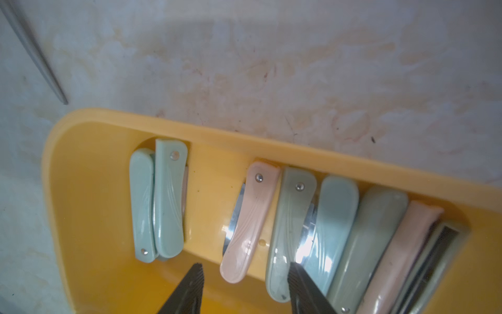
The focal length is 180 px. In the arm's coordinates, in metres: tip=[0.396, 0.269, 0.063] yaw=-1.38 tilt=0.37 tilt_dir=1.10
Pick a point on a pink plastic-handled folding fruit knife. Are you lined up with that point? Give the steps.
Pink plastic-handled folding fruit knife: pixel (248, 217)
Spot straight below the gripper: (263, 226)
Gap right in the picture ~ -0.010 m
Gap up in the picture ~ 0.006 m
Picture right, in the arm's axes = (cos(yaw), sin(yaw)) = (cos(-1.38), sin(-1.38)) = (0.190, -0.982)
Picture up, in the arm's axes = (-sin(yaw), cos(yaw)) = (0.982, 0.190)
Move = gap right * picture right + gap up * picture up = -0.010 * (0.190, -0.982) + 0.006 * (0.982, 0.190) = (0.004, 0.011) m
Goal = tip + move = (0.396, 0.269) + (0.004, 0.011) = (0.400, 0.280) m
Length of the move = sqrt(0.004**2 + 0.011**2) = 0.012 m
Lined up (within 0.02 m)? 0.012 < 0.02, so yes
